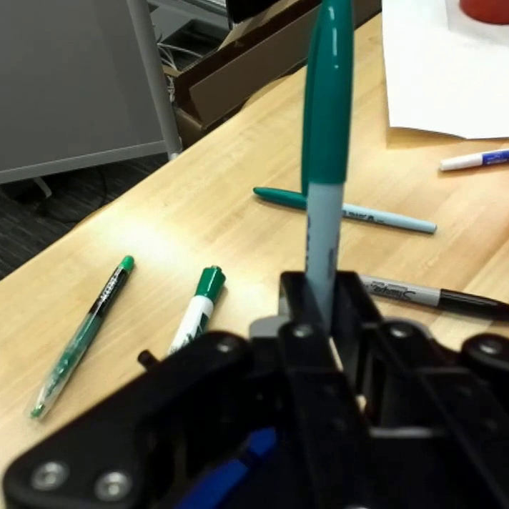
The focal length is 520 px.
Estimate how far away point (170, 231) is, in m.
0.427
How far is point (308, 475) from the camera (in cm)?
7.4
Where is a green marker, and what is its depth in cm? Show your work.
Location: (80, 342)
Edges: (34, 417), (131, 256)
Apparent size = sqrt((131 - 34)^2 + (417 - 256)^2) = 188 px
True size ≈ 13.1 cm
Depth = focal length * true size / apparent size = 520 * 13.1 / 188 = 36.2 cm
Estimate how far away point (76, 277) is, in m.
0.410
